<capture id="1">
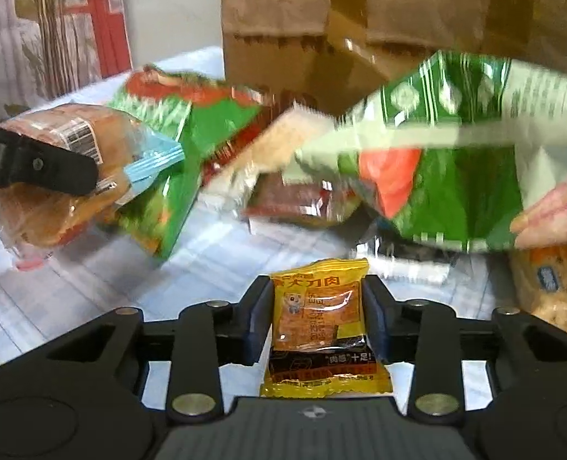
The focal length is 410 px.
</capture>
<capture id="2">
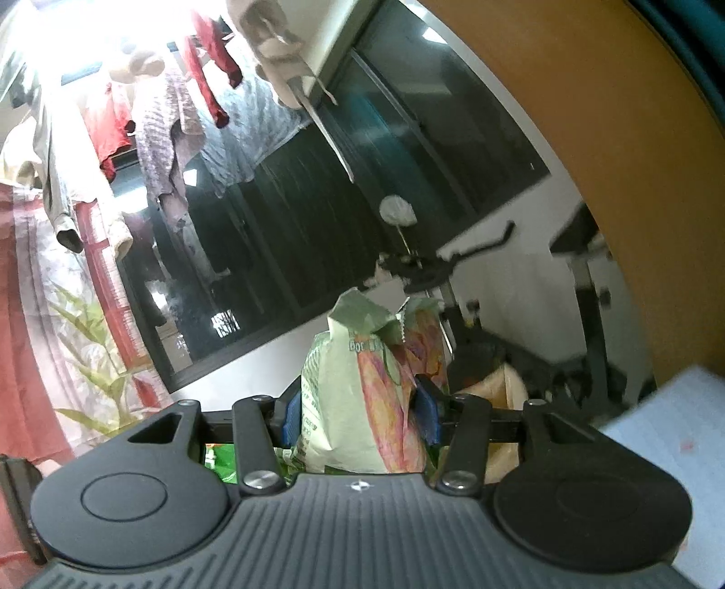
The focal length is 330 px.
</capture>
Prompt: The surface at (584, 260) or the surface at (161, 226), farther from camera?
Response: the surface at (161, 226)

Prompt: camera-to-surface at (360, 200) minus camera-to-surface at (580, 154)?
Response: 149.2 cm

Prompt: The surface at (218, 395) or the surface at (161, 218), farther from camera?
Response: the surface at (161, 218)

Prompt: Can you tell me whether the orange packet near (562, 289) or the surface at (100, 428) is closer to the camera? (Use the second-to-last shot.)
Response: the surface at (100, 428)

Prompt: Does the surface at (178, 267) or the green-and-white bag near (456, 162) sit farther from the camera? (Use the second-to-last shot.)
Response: the surface at (178, 267)

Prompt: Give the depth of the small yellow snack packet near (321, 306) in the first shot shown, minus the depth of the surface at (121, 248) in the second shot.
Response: -75.2 cm

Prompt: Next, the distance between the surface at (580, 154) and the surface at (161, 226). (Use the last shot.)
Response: 169.7 cm

